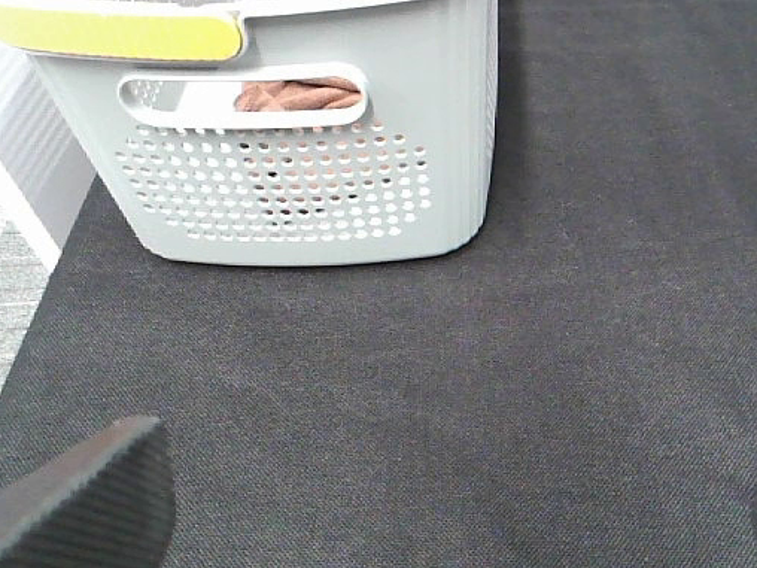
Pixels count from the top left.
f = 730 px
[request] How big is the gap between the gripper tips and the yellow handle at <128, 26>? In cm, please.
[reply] 26.3 cm.
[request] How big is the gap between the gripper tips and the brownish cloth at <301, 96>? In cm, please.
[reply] 32.4 cm.
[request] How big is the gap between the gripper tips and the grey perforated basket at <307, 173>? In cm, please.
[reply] 27.7 cm.
